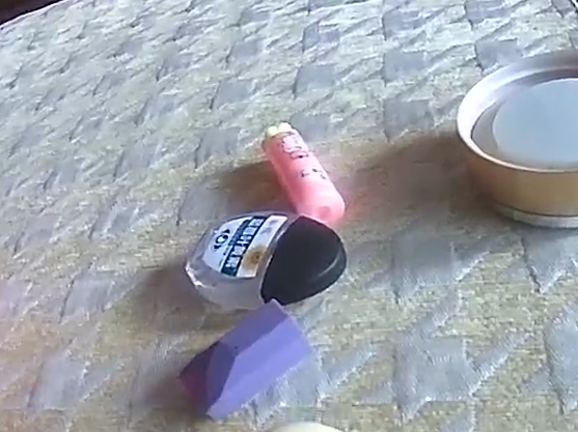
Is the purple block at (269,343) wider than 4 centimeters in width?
no
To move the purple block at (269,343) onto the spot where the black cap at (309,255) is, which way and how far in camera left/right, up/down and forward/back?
right by 1.1 centimeters, then up by 2.6 centimeters, then forward by 2.5 centimeters
